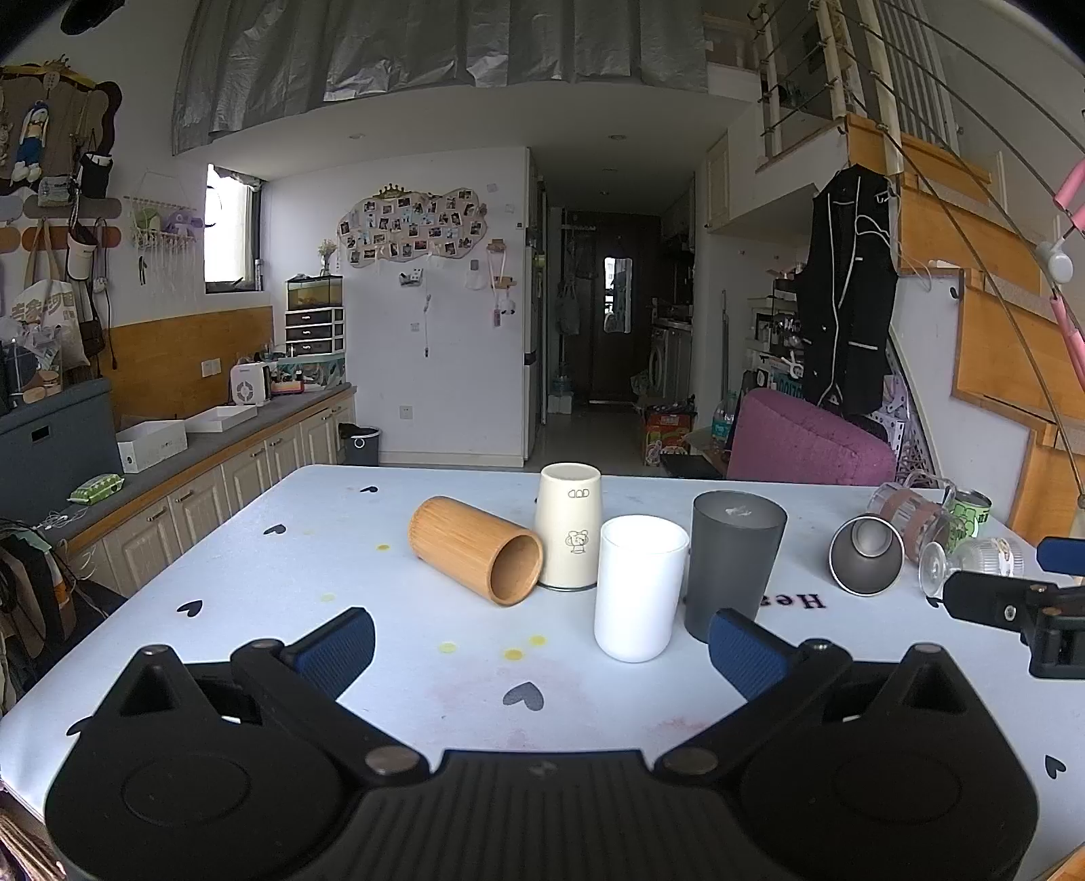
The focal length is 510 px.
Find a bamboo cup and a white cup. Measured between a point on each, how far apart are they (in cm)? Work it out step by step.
Bamboo cup: pixel (491, 555), depth ≈ 39.0 cm
White cup: pixel (645, 619), depth ≈ 33.3 cm
Offset in the image plane ≈ 11.6 cm
Depth offset = 39.0 - 33.3 = 5.7 cm
Straight-line distance = sqrt(offset in the image plane^2 + depth offset^2) = sqrt(11.6^2 + 5.7^2) = 12.9 cm
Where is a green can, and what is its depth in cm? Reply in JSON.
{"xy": [970, 509], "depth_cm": 43.9}
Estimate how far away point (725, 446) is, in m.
2.367
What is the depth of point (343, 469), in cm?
74.2
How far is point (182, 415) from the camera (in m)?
1.956
